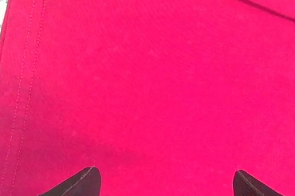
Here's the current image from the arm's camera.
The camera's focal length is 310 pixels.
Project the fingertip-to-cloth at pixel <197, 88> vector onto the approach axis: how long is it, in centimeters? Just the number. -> 9.2
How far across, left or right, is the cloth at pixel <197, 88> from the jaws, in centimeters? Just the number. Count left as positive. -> -2.3
